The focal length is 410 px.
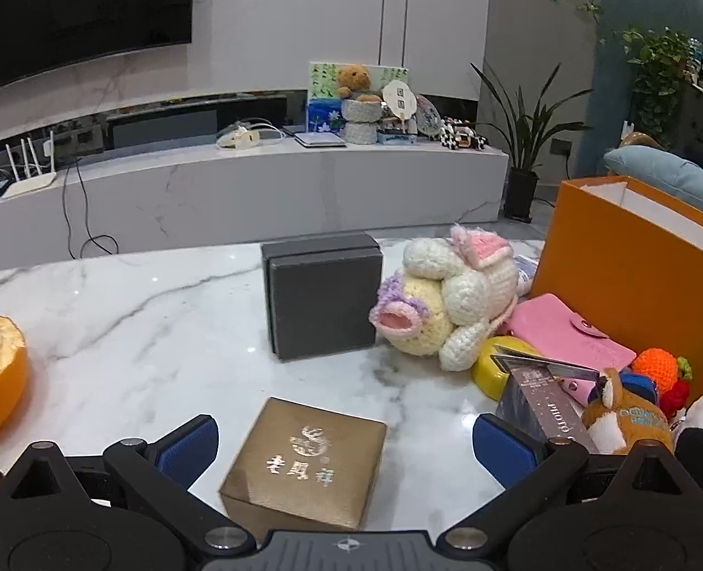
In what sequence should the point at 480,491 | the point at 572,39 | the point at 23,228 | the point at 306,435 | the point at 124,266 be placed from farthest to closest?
the point at 572,39 > the point at 23,228 > the point at 124,266 > the point at 480,491 > the point at 306,435

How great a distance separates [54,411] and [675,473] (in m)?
0.318

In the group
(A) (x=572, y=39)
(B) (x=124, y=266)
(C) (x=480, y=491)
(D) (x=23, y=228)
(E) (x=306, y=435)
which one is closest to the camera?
(E) (x=306, y=435)

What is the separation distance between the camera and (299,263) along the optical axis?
9.29 inches

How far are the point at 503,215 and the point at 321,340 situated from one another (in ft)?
4.890

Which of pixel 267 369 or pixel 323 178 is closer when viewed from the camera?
pixel 267 369

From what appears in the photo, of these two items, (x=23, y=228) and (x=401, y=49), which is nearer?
(x=23, y=228)

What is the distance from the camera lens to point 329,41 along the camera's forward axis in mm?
1293

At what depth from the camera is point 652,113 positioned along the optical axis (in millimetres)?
1686

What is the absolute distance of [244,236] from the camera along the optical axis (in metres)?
1.343

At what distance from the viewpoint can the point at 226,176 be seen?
4.020 ft

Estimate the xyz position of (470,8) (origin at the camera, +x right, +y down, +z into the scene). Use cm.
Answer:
(46.9, -111.5, 130.9)

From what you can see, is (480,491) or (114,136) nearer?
(480,491)

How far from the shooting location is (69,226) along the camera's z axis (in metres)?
1.139

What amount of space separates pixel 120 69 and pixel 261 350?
141.1 cm

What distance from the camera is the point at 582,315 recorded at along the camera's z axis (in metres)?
0.297

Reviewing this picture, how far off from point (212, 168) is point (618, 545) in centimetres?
131.6

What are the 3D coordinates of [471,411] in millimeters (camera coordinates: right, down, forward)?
(75, 77, 239)

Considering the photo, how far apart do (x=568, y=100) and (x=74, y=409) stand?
6.424 ft

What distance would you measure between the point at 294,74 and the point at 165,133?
0.506 meters

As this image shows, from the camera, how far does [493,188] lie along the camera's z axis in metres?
1.480

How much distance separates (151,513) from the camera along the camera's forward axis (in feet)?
0.208

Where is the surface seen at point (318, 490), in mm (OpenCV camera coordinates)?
(-13, 78, 143)
